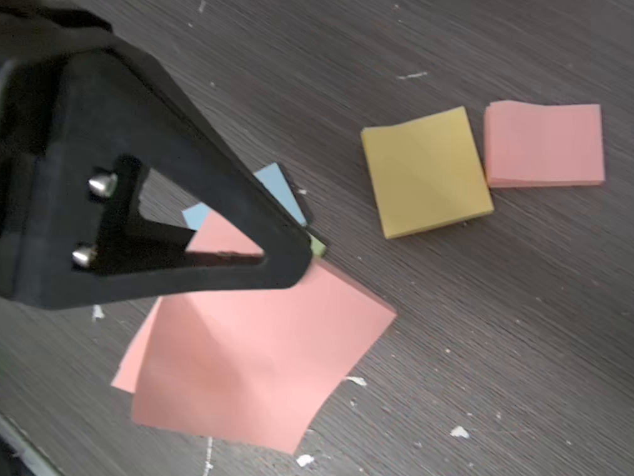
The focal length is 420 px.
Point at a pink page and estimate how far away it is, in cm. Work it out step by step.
Position in the image: (543, 143)
Opposite edges: (484, 144), (602, 142)
Size in pixels = sqrt((602 - 484)^2 + (144 - 142)^2) = 118 px
Physical size: about 7.8 cm
Distance from the camera = focal length * physical size / size in pixels = 420 * 7.8 / 118 = 27.8 cm
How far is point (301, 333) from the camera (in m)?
0.16
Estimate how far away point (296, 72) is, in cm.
32.7
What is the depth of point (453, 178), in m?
0.29
